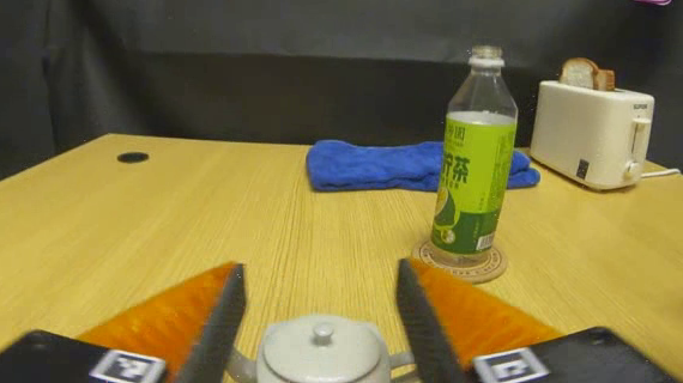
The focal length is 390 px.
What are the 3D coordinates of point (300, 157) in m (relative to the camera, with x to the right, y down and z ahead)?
(-0.071, -0.066, 0.654)

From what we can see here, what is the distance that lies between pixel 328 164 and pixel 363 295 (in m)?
0.290

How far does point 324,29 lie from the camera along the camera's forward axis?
24.91 inches

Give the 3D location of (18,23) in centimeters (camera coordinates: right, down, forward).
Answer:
(-73.1, -37.9, 55.0)

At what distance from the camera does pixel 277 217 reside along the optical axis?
0.429 metres

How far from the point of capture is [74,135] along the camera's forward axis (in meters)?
0.758

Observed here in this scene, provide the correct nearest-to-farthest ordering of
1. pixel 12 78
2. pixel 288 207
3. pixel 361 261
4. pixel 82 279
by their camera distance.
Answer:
1. pixel 82 279
2. pixel 361 261
3. pixel 288 207
4. pixel 12 78

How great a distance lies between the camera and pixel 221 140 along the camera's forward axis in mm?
736

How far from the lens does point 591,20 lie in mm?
572

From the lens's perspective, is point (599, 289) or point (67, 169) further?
point (67, 169)

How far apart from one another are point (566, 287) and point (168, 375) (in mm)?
324

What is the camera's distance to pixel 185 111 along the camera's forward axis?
717 millimetres

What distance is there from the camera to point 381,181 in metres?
0.522

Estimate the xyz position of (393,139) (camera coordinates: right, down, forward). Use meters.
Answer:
(0.098, -0.108, 0.705)

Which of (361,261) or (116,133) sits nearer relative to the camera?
(361,261)

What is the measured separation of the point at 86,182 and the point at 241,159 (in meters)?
0.257

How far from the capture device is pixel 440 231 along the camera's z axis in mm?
334

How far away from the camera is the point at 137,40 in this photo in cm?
66.0

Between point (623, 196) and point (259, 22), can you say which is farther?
point (259, 22)

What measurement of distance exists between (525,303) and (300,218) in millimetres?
259

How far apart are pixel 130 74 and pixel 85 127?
7.97 inches

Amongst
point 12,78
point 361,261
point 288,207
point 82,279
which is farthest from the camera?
point 12,78

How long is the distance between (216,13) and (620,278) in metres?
0.790
